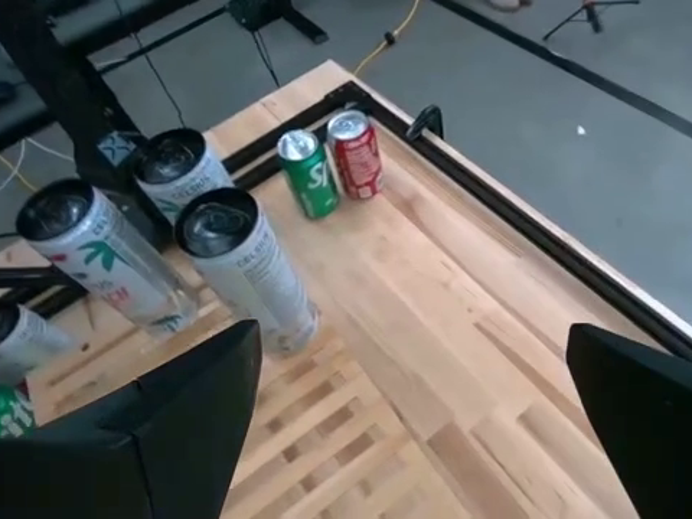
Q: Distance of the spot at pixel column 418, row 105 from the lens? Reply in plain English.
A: From where the picture was taken, the spot at pixel column 418, row 105 is about 2.043 metres away.
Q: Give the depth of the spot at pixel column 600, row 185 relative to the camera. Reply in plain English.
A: In camera coordinates, the spot at pixel column 600, row 185 has a depth of 1.629 metres.
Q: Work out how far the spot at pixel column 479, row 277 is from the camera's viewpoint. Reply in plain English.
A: The estimated depth of the spot at pixel column 479, row 277 from the camera is 0.598 metres.
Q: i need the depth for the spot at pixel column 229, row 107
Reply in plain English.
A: The scene depth at the spot at pixel column 229, row 107 is 2.259 metres.
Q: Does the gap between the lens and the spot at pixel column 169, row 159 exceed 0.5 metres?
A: No
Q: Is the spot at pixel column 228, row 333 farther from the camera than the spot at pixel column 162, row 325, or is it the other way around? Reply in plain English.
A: From the camera's viewpoint, the farther of the spot at pixel column 228, row 333 and the spot at pixel column 162, row 325 is the spot at pixel column 162, row 325.
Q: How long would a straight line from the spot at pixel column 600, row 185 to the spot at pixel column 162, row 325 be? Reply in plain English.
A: The actual distance between the spot at pixel column 600, row 185 and the spot at pixel column 162, row 325 is close to 1.658 metres.
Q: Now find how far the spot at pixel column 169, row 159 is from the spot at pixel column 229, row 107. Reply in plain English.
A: A straight line from the spot at pixel column 229, row 107 to the spot at pixel column 169, row 159 would be 2.069 metres long.
